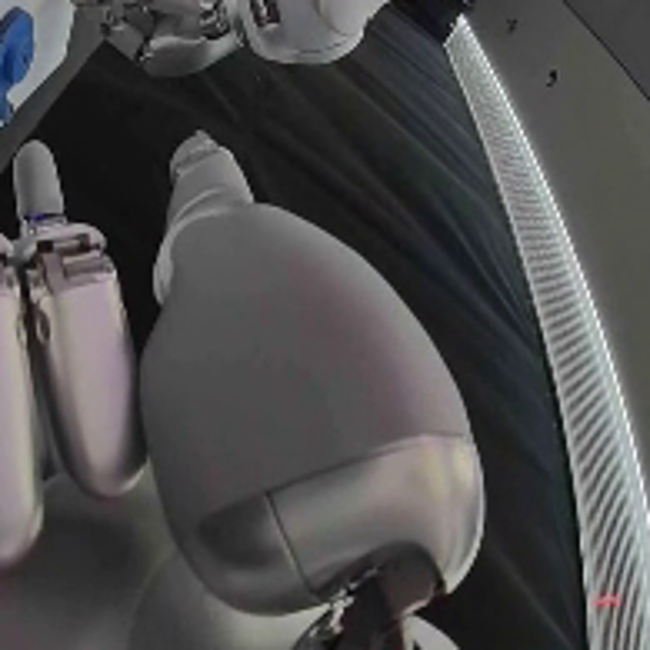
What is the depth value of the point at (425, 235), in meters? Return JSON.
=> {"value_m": 1.459}
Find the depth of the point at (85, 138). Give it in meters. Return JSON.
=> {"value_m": 0.757}
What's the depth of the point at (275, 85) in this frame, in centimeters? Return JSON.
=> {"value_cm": 128.1}
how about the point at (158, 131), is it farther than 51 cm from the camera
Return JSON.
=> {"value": true}
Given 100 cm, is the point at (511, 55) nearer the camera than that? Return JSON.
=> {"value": false}
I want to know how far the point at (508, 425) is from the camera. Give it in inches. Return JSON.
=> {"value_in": 51.7}
